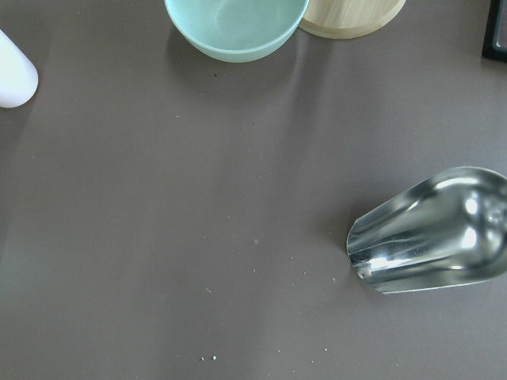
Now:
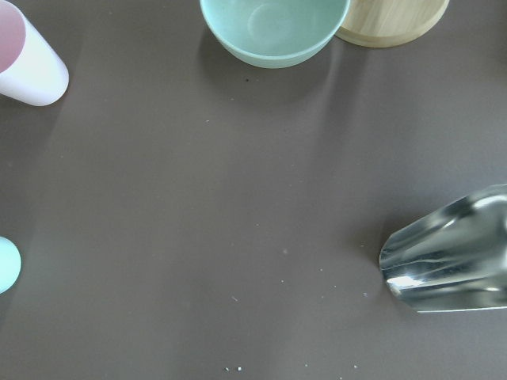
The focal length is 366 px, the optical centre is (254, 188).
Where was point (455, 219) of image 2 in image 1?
[418, 201]
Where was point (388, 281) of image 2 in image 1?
[355, 265]
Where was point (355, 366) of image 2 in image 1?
[325, 350]
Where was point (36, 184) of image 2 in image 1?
[9, 184]
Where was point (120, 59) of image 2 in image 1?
[88, 58]
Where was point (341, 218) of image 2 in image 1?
[309, 206]
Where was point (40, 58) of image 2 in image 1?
[6, 59]
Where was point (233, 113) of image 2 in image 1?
[202, 108]
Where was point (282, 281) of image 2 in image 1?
[254, 269]
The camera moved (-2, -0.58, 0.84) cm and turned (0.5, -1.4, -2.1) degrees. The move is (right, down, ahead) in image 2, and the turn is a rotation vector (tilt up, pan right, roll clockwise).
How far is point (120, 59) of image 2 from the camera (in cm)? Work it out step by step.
Same point in image 1: (88, 58)
Lens distortion: small
Without the rotation = (88, 58) rotated by (-0.5, 1.4, 2.1) degrees = (104, 57)
Shift in x = 104 − 120 = -16 px
Pixels from centre = 104 − 254 = -150 px
Depth = (focal length × move right − pixels from centre × move ahead) / shift = (366 × (-2) − (-150) × 0.84) / (-16) = (-732 − (-126)) / (-16) = -606 / (-16) = 37.9 cm
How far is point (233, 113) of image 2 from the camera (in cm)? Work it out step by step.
Same point in image 1: (202, 108)
Lens distortion: small
Without the rotation = (202, 108) rotated by (-0.5, 1.4, 2.1) degrees = (214, 110)
Shift in x = 214 − 233 = -19 px
Pixels from centre = 214 − 254 = -40 px
Depth = (focal length × move right − pixels from centre × move ahead) / shift = (366 × (-2) − (-40) × 0.84) / (-19) = (-732 − (-33.6)) / (-19) = -698.4 / (-19) = 36.8 cm
